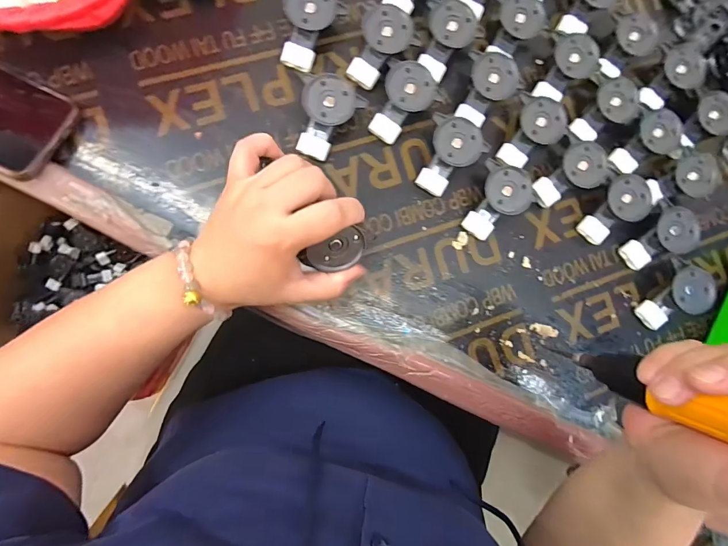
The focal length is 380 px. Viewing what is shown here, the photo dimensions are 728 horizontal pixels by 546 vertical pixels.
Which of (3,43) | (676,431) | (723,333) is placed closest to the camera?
(676,431)

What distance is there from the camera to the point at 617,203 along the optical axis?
1.184 ft

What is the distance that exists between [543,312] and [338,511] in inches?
10.23

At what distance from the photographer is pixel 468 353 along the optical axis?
0.36 meters

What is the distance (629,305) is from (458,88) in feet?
0.90

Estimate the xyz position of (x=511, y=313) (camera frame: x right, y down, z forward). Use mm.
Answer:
(141, 39, 365)

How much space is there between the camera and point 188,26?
1.107ft

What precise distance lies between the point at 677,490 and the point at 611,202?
0.808ft

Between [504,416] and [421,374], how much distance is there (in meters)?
0.09

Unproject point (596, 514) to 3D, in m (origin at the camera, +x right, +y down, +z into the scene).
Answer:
(0.174, 0.181, 0.286)

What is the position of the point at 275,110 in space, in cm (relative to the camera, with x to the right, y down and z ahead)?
(-8.0, -14.7, 34.6)

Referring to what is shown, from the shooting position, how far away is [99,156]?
12.58 inches

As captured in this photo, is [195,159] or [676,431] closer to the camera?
[676,431]

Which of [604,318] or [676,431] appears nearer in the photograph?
[676,431]

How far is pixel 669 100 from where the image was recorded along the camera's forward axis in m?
0.40

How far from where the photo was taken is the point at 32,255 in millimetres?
691

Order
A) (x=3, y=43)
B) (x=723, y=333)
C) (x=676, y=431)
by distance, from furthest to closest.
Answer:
(x=723, y=333)
(x=3, y=43)
(x=676, y=431)

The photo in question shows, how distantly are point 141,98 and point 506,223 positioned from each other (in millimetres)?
345

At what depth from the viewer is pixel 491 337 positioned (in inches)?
14.25

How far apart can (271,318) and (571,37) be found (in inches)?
15.13

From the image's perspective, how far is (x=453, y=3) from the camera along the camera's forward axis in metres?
0.34

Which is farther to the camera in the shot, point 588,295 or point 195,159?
point 588,295

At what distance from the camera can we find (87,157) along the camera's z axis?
1.043ft
